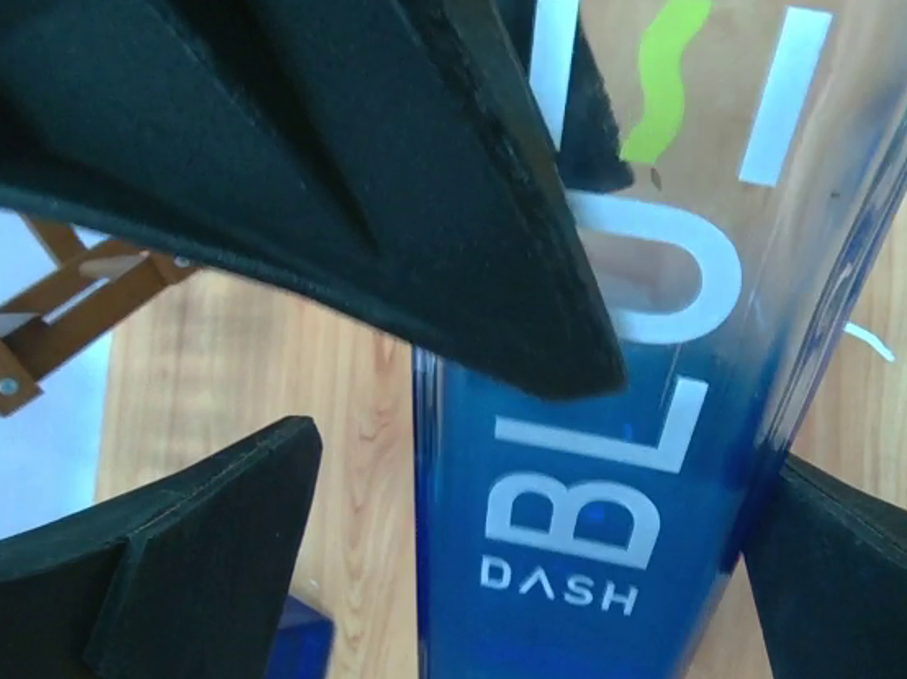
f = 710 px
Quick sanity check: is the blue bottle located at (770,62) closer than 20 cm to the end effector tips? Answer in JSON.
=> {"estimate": true}
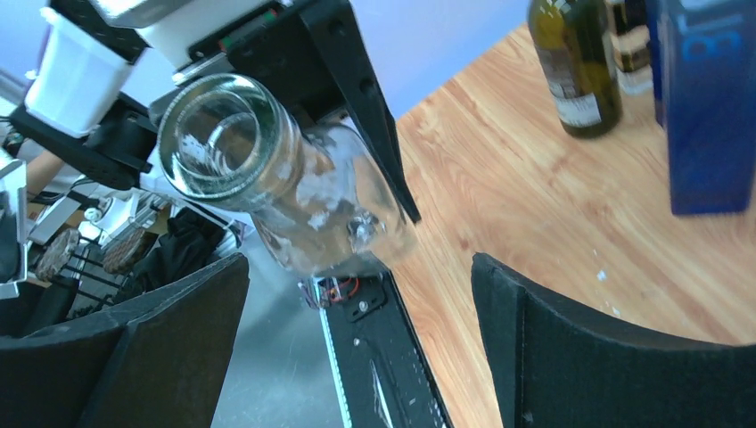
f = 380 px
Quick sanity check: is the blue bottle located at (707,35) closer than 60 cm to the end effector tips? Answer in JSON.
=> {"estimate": true}
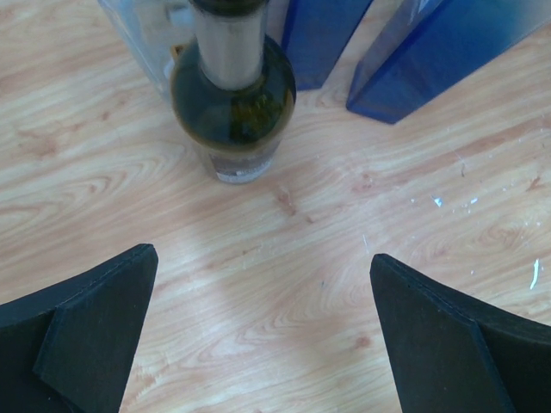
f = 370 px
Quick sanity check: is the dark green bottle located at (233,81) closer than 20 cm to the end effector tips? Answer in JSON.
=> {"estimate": true}
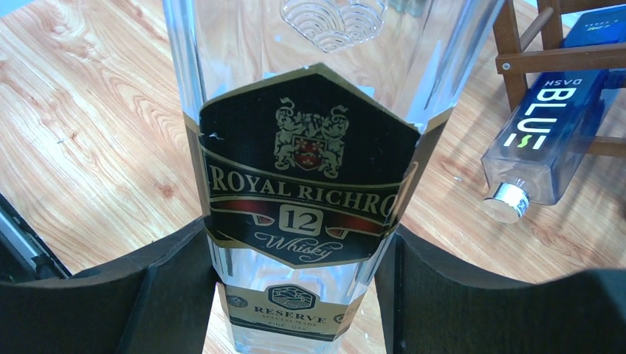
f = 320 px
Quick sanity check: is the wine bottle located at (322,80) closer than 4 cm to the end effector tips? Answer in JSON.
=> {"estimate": false}
